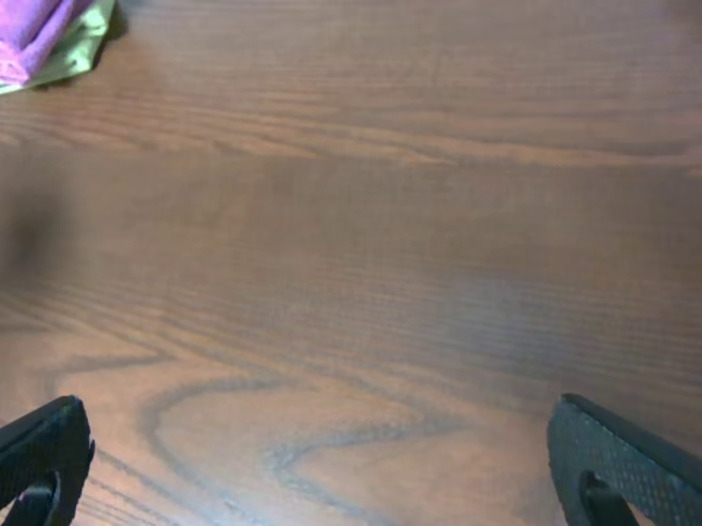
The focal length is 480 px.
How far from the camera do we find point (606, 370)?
26.7 cm

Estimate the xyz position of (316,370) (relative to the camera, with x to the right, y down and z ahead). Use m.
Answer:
(-0.022, 0.067, 0.297)

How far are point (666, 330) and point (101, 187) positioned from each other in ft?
1.434

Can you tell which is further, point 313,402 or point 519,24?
point 519,24

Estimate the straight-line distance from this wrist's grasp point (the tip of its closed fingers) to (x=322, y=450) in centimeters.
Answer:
19.4

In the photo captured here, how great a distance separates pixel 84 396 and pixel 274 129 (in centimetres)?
25.7

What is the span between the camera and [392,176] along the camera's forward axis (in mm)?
356

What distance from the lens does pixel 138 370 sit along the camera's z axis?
0.321 meters

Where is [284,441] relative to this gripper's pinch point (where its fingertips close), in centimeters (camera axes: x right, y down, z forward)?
(-3.2, 7.2, 18.6)

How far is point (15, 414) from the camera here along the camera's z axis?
0.323 metres

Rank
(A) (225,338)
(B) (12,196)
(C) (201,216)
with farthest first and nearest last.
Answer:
(B) (12,196) > (C) (201,216) > (A) (225,338)

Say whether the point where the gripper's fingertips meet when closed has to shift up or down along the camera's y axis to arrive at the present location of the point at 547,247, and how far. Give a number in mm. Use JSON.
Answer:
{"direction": "up", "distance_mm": 44}

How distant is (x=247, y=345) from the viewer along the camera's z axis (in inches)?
12.37

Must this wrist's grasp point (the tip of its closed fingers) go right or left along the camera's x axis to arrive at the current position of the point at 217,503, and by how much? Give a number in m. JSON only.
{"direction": "left", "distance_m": 0.070}

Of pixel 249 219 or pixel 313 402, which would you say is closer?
pixel 313 402

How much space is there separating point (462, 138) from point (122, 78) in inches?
14.54

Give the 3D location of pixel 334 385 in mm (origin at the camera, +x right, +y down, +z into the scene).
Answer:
(-11, 75, 290)

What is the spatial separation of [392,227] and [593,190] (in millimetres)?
130

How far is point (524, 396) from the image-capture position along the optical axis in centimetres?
26.8

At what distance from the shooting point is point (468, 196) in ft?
1.099

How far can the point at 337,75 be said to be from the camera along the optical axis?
0.419 metres

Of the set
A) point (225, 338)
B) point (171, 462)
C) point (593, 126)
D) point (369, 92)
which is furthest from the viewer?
point (369, 92)

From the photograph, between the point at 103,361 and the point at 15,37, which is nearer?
the point at 103,361

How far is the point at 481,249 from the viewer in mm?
315

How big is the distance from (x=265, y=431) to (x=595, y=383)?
18.8cm

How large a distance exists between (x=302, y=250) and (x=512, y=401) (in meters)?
0.167

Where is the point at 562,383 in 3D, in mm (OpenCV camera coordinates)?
(114, 66, 268)
